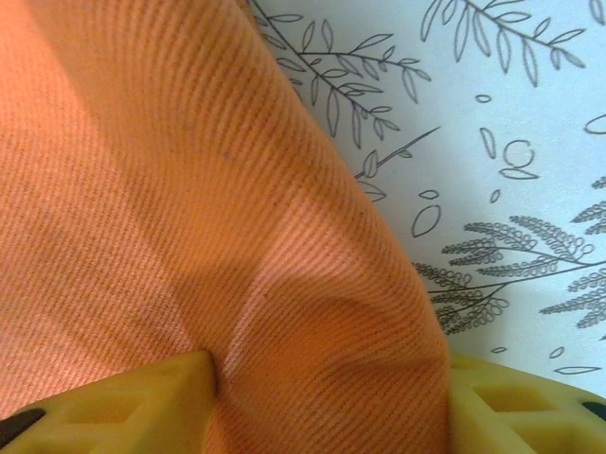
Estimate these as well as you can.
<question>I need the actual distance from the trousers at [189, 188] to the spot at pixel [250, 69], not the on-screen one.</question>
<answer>0.029 m</answer>
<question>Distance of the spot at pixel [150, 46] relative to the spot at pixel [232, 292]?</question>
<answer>0.052 m</answer>
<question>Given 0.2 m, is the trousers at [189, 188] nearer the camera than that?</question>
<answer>yes</answer>
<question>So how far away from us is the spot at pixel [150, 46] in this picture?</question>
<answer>0.066 m</answer>
